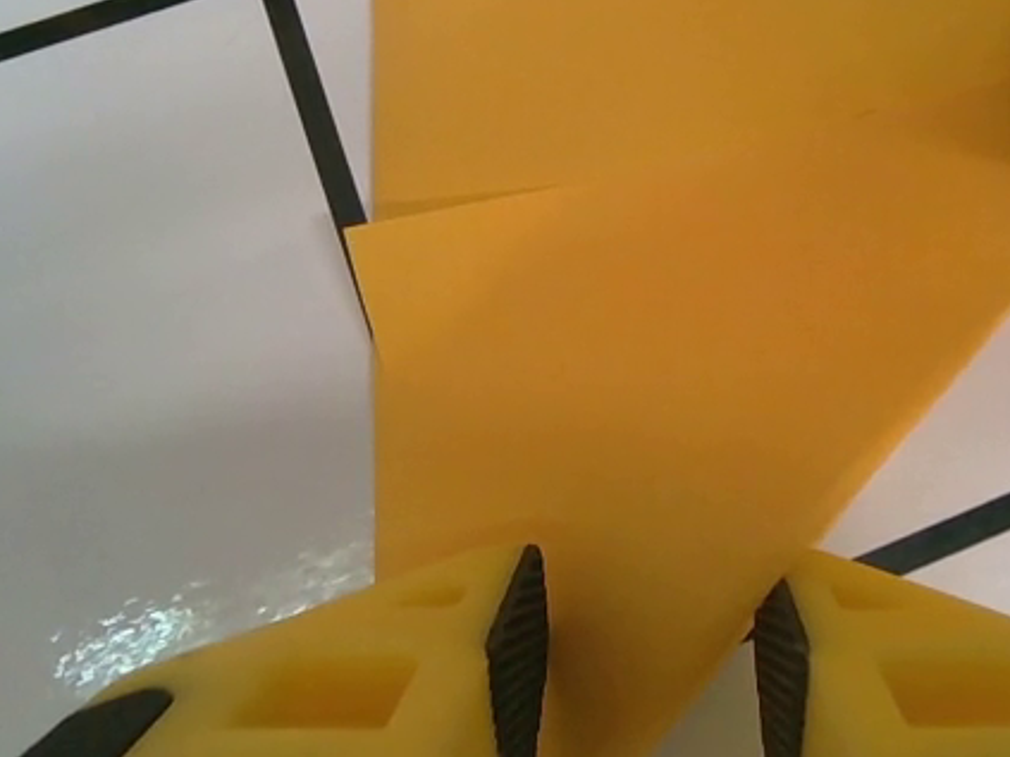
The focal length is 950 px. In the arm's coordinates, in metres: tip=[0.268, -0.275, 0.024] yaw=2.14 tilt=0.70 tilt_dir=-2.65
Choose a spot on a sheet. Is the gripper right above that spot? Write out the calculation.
Sheet: at (667, 146)
Spot straight below the gripper: (641, 574)
Error right in the image ≈ 0.003 m
Error up in the image ≈ 0.051 m
Image right, in the arm's axes = (cos(yaw), sin(yaw)) = (cos(2.14), sin(2.14)) = (-0.539, 0.842)
Image up, in the arm's axes = (-sin(yaw), cos(yaw)) = (-0.842, -0.539)
Move = error right * image right + error up * image up = 0.003 * (-0.539, 0.842) + 0.051 * (-0.842, -0.539) = (-0.045, -0.025) m
New position = tip + move = (0.268, -0.275) + (-0.045, -0.025) = (0.223, -0.300) m
Length of the move = sqrt((-0.045)^2 + (-0.025)^2) = 0.051 m
Lined up (within 0.02 m)? 0.051 >= 0.02, so no
